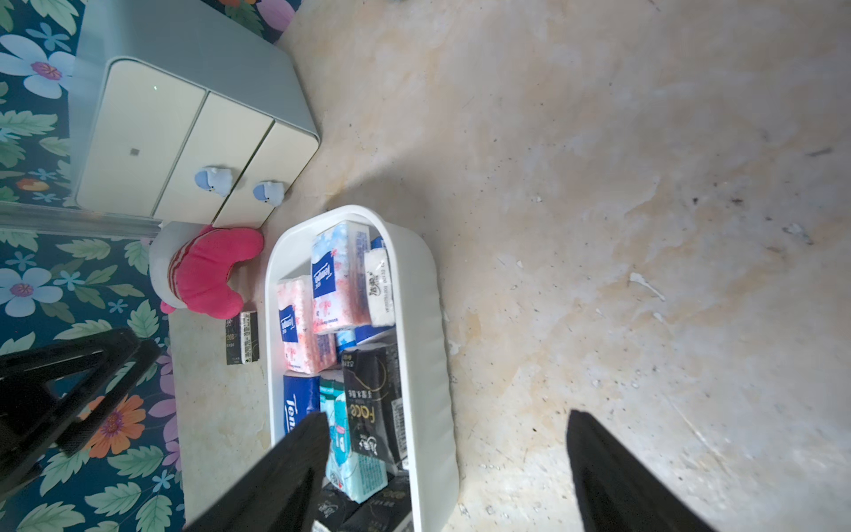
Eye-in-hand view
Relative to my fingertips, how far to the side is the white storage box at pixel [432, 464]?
About 0.3 centimetres left.
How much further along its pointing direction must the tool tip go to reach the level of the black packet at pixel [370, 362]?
I'd say 7.5 centimetres.
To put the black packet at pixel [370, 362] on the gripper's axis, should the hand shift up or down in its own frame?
Move the gripper down.
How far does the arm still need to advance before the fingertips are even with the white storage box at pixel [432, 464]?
Roughly 5.6 centimetres.
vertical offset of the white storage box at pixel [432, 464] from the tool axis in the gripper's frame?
Looks like 11.0 centimetres down.
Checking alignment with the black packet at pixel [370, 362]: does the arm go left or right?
Confirmed: left.
